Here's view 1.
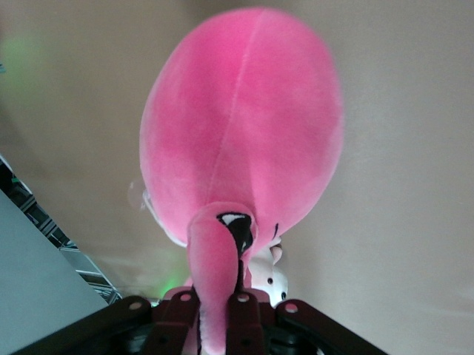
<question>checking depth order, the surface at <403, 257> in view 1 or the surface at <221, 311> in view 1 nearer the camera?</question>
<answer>the surface at <221, 311> in view 1</answer>
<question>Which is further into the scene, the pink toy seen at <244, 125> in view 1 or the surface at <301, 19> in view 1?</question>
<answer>the surface at <301, 19> in view 1</answer>
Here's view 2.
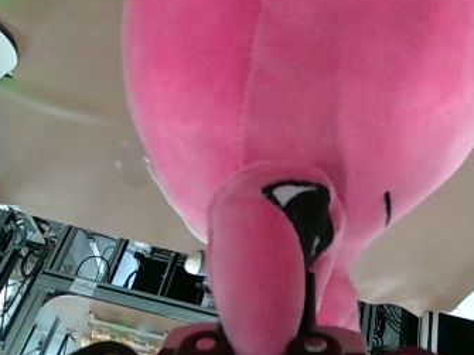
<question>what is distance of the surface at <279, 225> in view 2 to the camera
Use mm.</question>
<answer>133 mm</answer>
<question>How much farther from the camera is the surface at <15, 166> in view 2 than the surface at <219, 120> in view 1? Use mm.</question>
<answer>1133 mm</answer>
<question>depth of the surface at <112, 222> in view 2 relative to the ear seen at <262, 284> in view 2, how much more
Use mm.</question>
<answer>1312 mm</answer>
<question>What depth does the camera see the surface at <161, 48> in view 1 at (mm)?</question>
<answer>413 mm</answer>
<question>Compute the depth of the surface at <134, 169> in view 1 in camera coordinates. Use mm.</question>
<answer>602 mm</answer>
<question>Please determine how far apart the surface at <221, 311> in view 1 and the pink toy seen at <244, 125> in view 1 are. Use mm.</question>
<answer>96 mm</answer>
